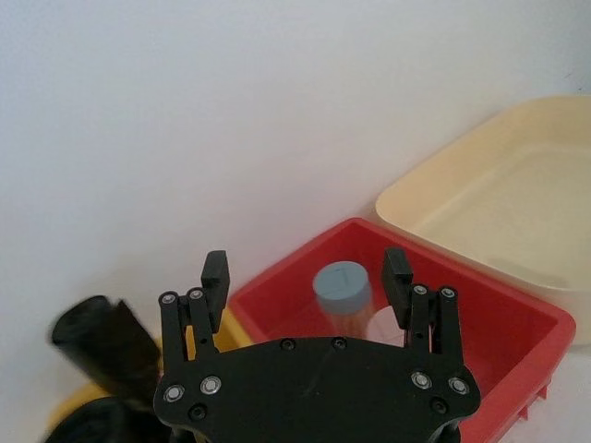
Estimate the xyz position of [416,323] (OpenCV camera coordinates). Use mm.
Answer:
(47, 39, 141)

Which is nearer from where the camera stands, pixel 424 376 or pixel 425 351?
pixel 424 376

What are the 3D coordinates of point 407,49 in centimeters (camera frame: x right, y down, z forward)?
(13.9, -21.4, 44.5)

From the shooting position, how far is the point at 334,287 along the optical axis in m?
0.34

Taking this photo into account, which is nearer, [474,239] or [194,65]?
[194,65]

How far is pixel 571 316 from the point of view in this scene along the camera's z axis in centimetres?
25.4

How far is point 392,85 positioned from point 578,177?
28.9 centimetres

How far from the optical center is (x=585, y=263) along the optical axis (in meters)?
0.38

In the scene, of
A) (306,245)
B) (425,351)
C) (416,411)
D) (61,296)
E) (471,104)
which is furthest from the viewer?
(471,104)

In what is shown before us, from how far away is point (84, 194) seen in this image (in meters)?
0.29

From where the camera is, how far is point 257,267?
1.349ft

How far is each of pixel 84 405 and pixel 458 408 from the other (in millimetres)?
188

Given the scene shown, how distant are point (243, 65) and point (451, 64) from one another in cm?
31.5

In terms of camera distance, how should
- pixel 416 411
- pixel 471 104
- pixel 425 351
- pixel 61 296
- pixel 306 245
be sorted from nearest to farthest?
pixel 416 411 → pixel 425 351 → pixel 61 296 → pixel 306 245 → pixel 471 104

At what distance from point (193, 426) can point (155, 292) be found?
274 mm

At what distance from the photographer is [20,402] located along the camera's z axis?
1.058 ft

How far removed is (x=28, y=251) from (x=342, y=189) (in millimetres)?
322

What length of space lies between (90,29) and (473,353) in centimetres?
41.0

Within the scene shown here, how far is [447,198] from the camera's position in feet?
1.74

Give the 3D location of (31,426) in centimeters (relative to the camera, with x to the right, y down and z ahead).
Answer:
(-24.4, 18.9, 33.4)

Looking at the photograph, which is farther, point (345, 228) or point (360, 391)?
point (345, 228)

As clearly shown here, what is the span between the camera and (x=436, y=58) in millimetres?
477

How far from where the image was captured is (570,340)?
244 millimetres
